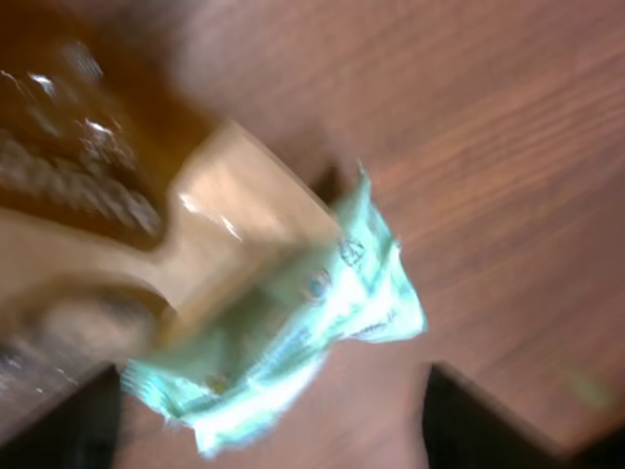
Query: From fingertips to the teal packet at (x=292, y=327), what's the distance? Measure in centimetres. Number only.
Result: 3.4
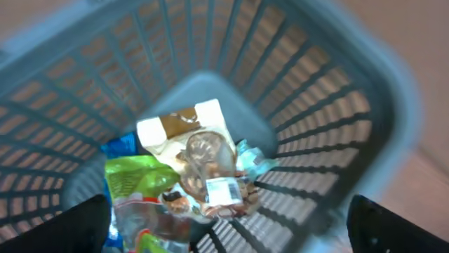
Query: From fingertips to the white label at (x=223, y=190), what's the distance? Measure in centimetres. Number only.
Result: 24.1
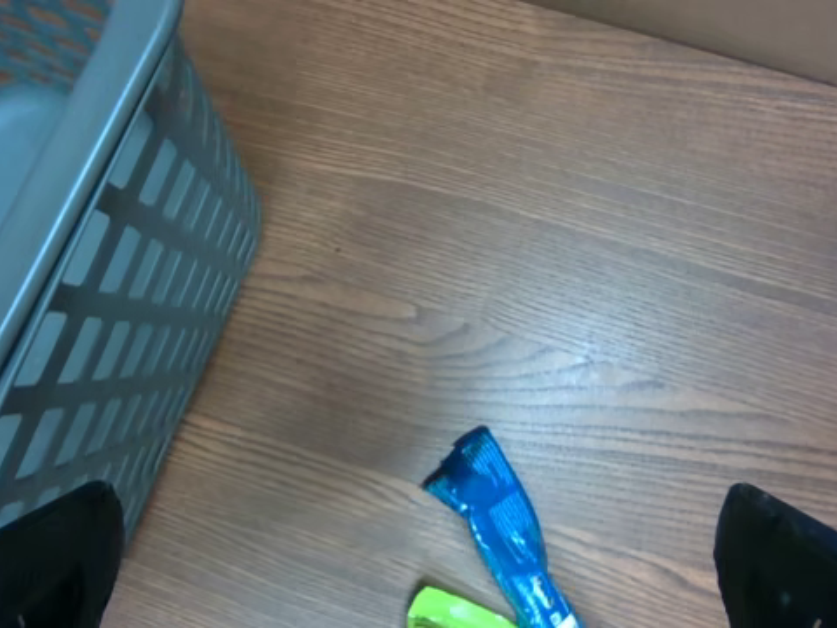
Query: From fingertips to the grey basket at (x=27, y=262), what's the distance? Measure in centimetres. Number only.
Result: 12.4
